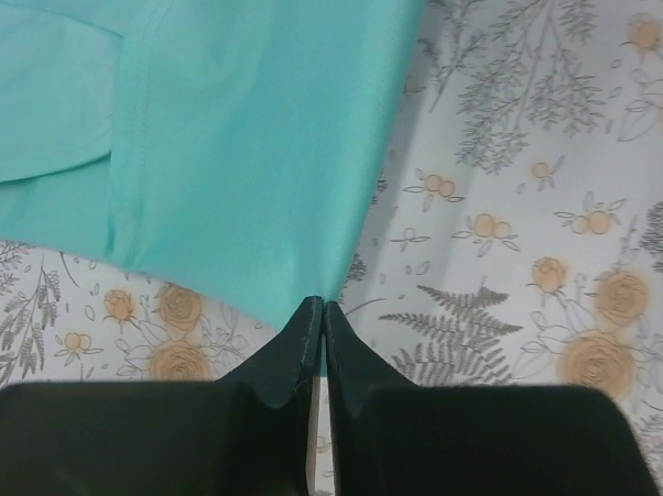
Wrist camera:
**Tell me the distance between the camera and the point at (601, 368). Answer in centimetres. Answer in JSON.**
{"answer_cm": 23.5}

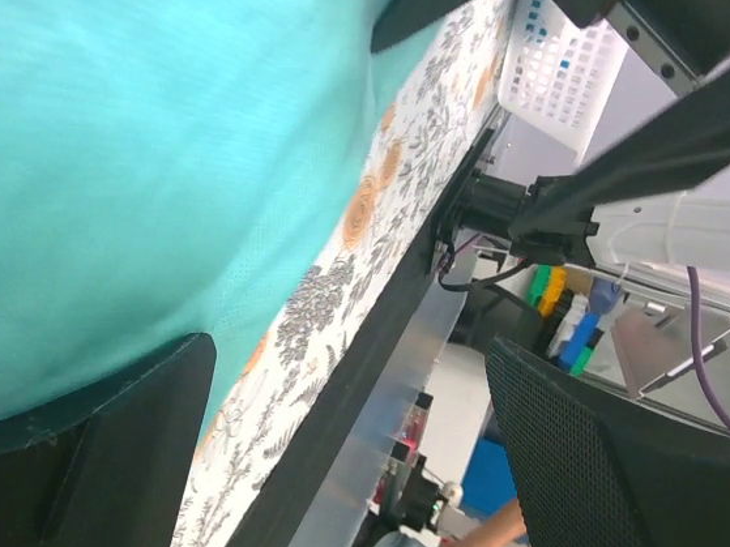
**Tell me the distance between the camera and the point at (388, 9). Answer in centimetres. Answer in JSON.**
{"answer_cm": 18.7}

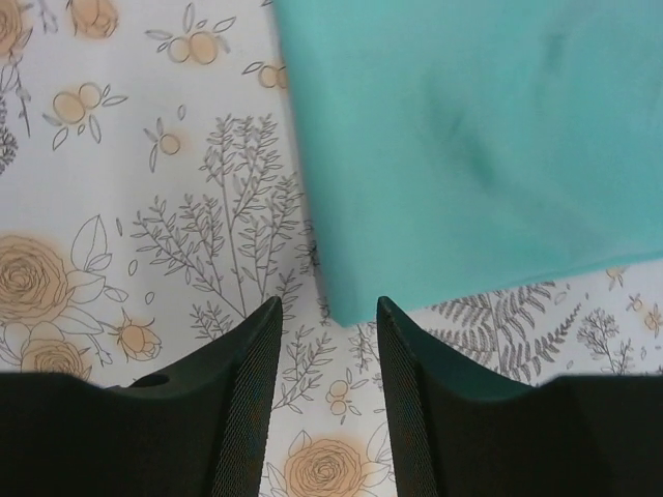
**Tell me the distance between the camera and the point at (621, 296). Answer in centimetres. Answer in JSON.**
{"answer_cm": 22.1}

